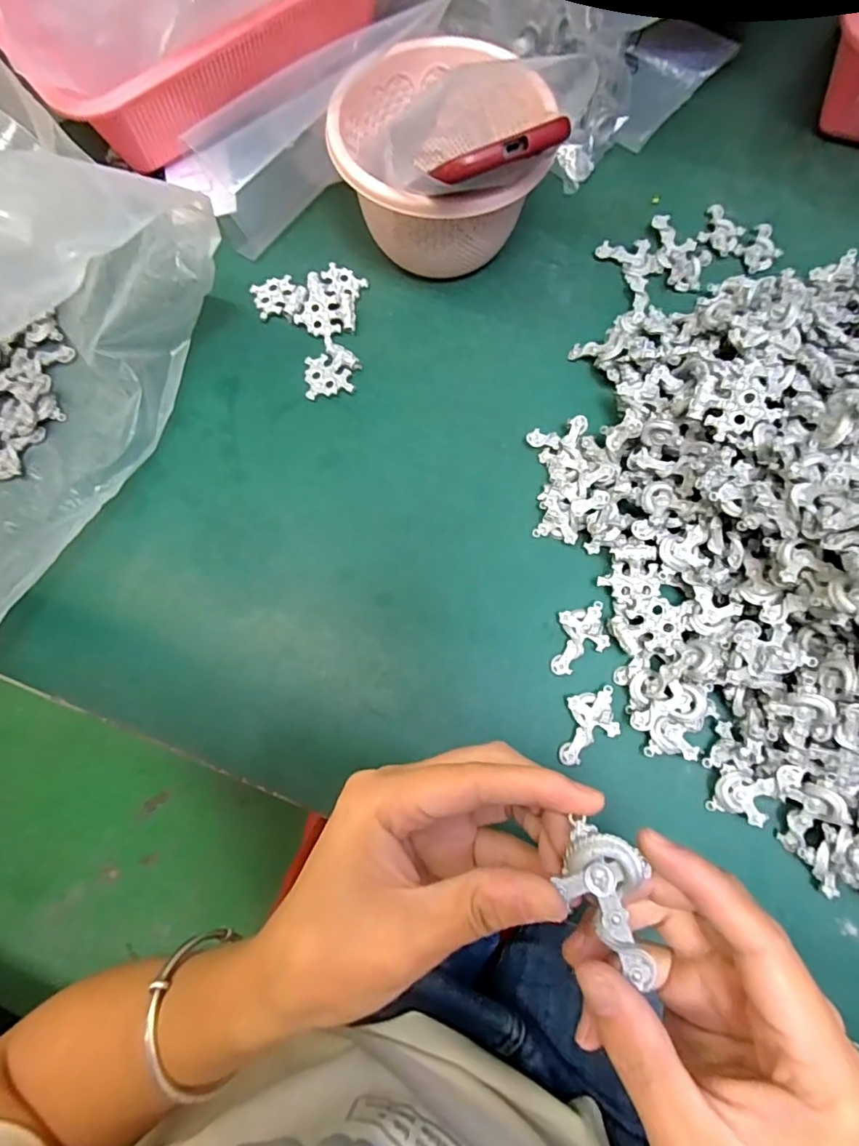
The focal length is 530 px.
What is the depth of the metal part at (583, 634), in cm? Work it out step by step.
Edges: (568, 610), (568, 675)
Actual size ≈ 4.1 cm
Apparent size = 675 − 610 = 65 px
Depth = focal length × actual size / apparent size = 530 × 4.1 / 65 = 33.4 cm
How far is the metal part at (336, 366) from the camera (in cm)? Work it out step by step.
Edges: (330, 339), (330, 397)
Actual size ≈ 4.2 cm
Apparent size = 397 − 339 = 58 px
Depth = focal length × actual size / apparent size = 530 × 4.2 / 58 = 38.4 cm
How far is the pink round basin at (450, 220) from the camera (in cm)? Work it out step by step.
Edges: (395, 43), (486, 265)
Actual size ≈ 16.7 cm
Apparent size = √((486 − 395)² + (265 − 43)²) = 240 px
Depth = focal length × actual size / apparent size = 530 × 16.7 / 240 = 36.9 cm
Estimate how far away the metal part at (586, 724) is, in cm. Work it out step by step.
Edges: (579, 694), (579, 765)
Actual size ≈ 4.2 cm
Apparent size = 765 − 694 = 71 px
Depth = focal length × actual size / apparent size = 530 × 4.2 / 71 = 31.4 cm
